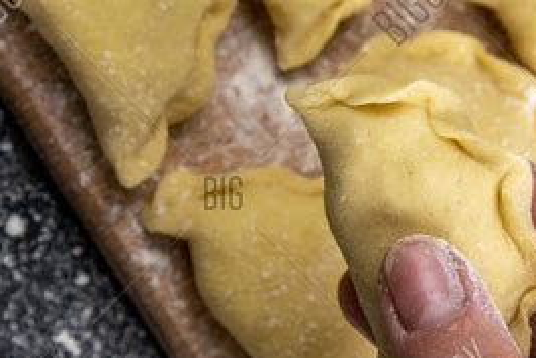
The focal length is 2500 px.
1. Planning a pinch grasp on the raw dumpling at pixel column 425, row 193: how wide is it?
Somewhere near 0.037 metres.
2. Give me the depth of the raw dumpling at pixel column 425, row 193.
Roughly 0.504 metres from the viewpoint.
